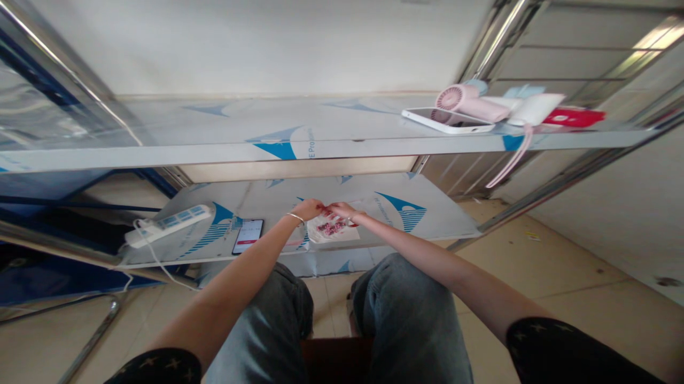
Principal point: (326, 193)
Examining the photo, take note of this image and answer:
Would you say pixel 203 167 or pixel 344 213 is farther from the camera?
pixel 203 167

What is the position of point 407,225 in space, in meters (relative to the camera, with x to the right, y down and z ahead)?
(0.290, 0.153, 0.613)

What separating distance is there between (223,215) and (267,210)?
166mm

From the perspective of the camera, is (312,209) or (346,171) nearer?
(312,209)

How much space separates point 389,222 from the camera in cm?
62.4

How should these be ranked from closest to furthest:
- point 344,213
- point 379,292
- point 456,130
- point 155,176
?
point 456,130 → point 379,292 → point 344,213 → point 155,176

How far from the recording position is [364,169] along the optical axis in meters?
0.90

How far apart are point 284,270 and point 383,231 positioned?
222 millimetres

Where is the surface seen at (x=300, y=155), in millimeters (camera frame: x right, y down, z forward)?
(-36, -70, 237)

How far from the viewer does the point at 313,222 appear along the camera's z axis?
62.8 cm

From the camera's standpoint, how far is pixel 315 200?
442 millimetres

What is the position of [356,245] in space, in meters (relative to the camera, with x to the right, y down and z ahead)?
(0.098, 0.228, 0.555)

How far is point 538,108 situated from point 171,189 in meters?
1.17

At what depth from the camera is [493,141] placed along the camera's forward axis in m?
0.25

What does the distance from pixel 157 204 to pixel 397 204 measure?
117.2cm

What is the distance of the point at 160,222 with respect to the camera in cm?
59.0

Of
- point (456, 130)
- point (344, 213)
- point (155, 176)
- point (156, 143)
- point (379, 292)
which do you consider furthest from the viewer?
point (155, 176)

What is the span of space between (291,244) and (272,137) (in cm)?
46.1

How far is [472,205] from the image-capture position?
1.37m

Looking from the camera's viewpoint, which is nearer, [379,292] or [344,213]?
[379,292]

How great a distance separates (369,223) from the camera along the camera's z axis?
0.38 m

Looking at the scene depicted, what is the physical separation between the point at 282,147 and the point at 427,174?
135.4 cm

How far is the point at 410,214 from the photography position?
0.66 m
